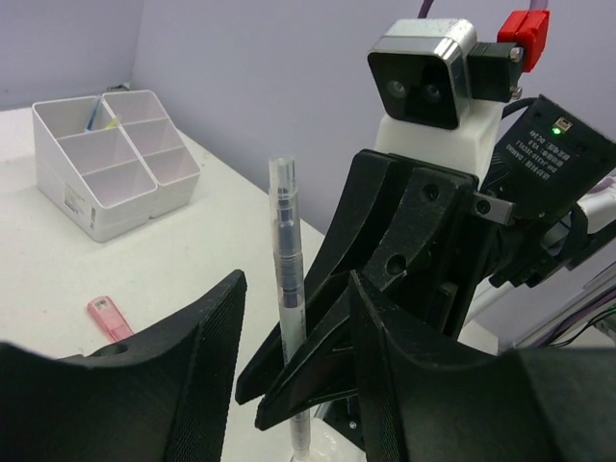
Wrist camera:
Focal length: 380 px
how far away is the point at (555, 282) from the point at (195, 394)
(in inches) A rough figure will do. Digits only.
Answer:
30
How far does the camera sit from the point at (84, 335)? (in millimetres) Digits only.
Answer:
431
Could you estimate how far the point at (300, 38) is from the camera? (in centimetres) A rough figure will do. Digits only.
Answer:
68
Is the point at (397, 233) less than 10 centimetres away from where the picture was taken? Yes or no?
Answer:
no
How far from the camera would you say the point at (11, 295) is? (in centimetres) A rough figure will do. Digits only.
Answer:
43
